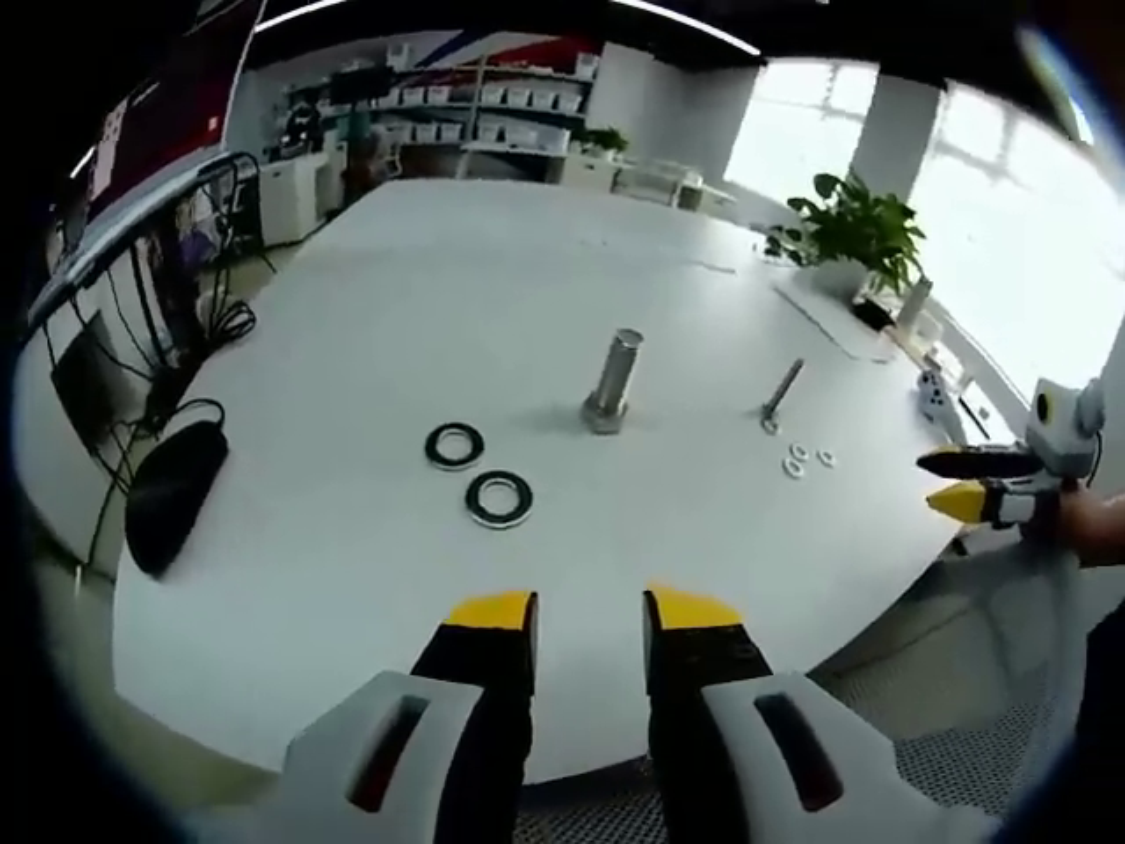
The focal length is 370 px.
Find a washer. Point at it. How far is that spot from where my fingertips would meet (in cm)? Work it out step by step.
Where the fingertips would meet: pixel (577, 572), depth ≈ 12.4 cm
Washer: pixel (494, 519), depth ≈ 18.5 cm
Forward = object depth − fingertip depth = 18.5 − 12.4 = 6.1 cm
Right of the fingertips ≈ -4.4 cm
Down from the fingertips ≈ -0.3 cm
Distance = √(forward² + right² + down²) = √(6.1² + (-4.4)² + (-0.3)²) = 7.5 cm
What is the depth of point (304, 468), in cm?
17.5
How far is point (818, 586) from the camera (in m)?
0.192
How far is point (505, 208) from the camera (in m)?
0.624
